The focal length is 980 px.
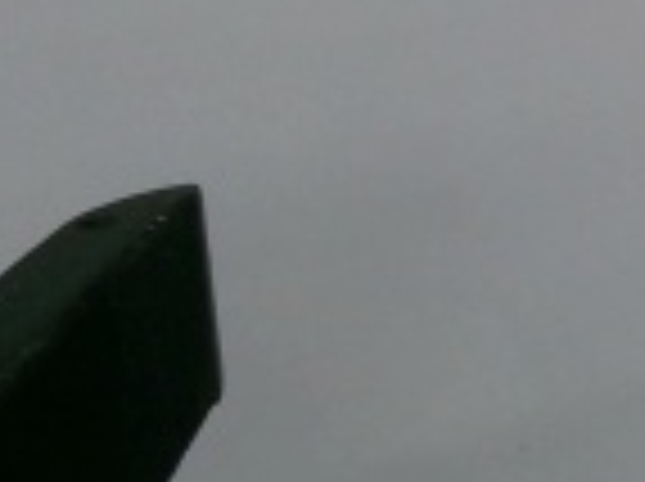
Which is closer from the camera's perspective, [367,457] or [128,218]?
[128,218]

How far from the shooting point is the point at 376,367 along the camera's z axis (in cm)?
18.5

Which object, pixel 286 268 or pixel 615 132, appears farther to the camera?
pixel 615 132

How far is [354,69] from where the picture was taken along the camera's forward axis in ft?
0.776

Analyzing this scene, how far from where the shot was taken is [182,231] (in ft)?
0.312

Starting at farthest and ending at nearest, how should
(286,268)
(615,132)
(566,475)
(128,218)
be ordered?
(615,132) > (286,268) > (566,475) > (128,218)

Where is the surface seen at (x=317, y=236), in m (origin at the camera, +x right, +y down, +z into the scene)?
(0.000, -0.001, 0.204)

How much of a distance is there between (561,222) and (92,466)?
0.466 ft

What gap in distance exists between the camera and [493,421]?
0.177 m

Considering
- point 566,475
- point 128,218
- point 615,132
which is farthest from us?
point 615,132

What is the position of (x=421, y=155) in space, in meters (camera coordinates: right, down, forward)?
(0.022, -0.019, 0.219)

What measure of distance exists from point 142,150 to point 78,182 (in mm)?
14

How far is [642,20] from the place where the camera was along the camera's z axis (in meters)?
0.249

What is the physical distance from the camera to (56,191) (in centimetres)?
21.2

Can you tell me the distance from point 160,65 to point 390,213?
0.223ft

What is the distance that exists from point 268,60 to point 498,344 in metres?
0.093

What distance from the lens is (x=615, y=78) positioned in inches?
9.24

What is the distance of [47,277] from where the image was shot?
8.4 cm

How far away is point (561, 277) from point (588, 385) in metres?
0.026

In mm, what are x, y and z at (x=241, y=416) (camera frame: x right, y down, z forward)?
(-13, 30, 180)

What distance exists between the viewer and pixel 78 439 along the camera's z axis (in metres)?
0.081

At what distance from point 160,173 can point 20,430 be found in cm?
14.5
